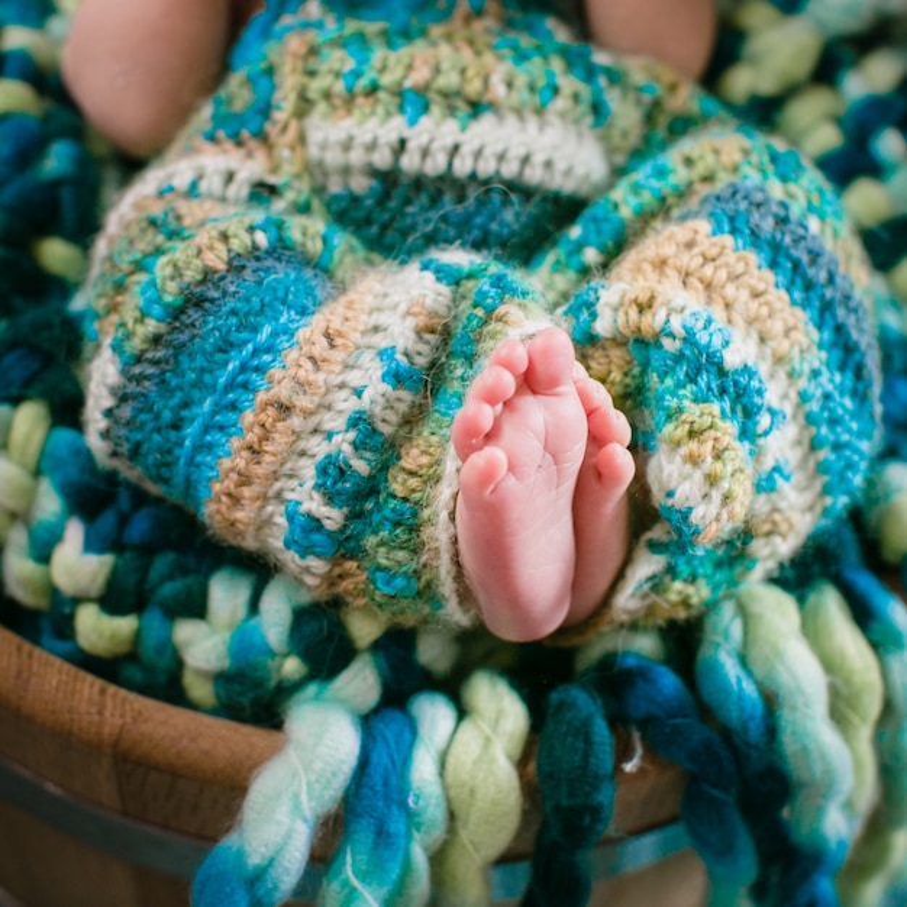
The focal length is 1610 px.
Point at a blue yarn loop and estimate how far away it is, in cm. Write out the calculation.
Position in the image: (684, 748)
Opposite edges: (620, 655), (754, 878)
Span in the image = √((754 - 620)² + (878 - 655)²) = 260 px
Physical span ≈ 6.2 cm
Depth = focal length · physical span / span in the image = 1610 · 6.2 / 260 = 38.4 cm
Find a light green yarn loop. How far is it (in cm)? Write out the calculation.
Position in the image: (797, 713)
Opposite edges: (759, 583), (835, 841)
Span in the image = √((835 - 759)² + (841 - 583)²) = 269 px
Physical span ≈ 6.5 cm
Depth = focal length · physical span / span in the image = 1610 · 6.5 / 269 = 38.9 cm
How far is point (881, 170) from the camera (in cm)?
49.8
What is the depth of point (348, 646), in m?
0.402
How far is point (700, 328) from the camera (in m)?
0.373
